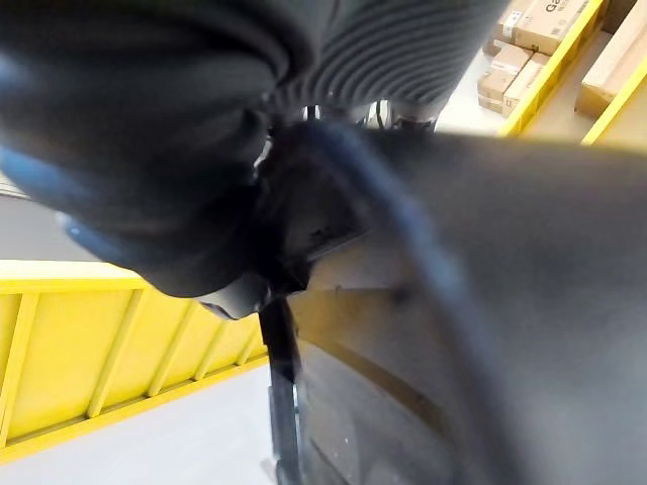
Where along the depth axis is point (31, 151), counting from the camera (mm)? Answer in a sentence.
Along the camera's viewing axis, point (31, 151) is 47 millimeters out.
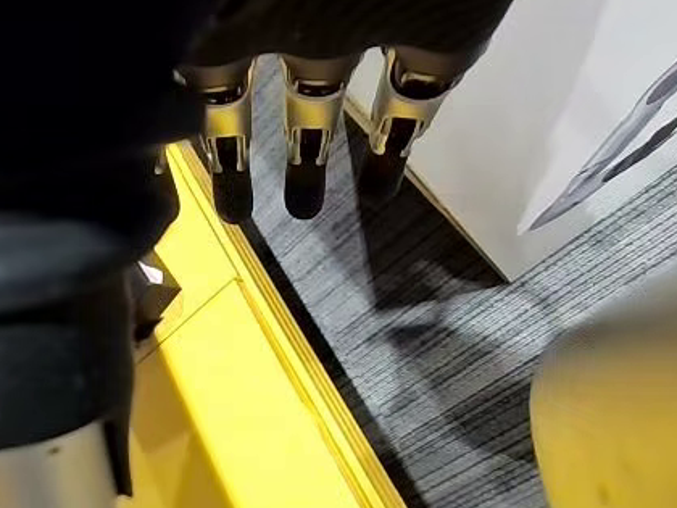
Where along the depth axis is point (629, 191), counting from the camera (mm)? Answer in a sentence.
Along the camera's viewing axis, point (629, 191) is 488 millimeters out.
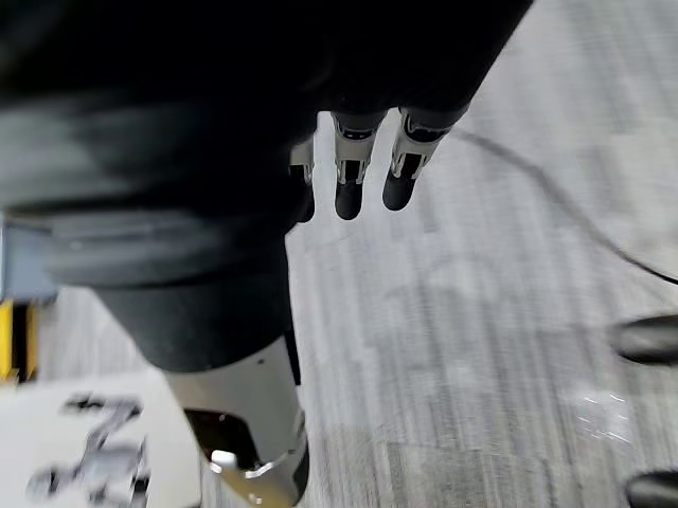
Where along the depth axis is point (418, 477), counting from the camera (mm)? Answer in a sentence.
Along the camera's viewing axis, point (418, 477) is 597 millimeters out.
